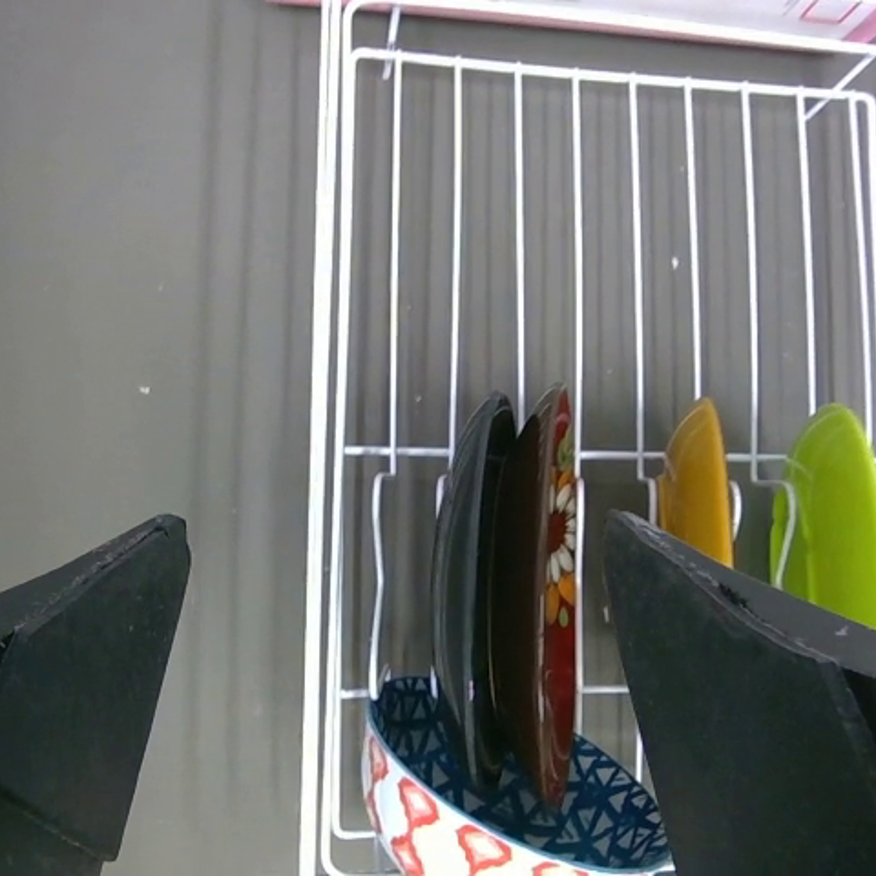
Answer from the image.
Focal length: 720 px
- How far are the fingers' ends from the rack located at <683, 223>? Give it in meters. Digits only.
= 0.301
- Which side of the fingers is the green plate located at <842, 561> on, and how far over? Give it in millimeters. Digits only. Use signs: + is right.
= 163
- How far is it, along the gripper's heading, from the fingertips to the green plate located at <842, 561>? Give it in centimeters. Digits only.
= 5.1
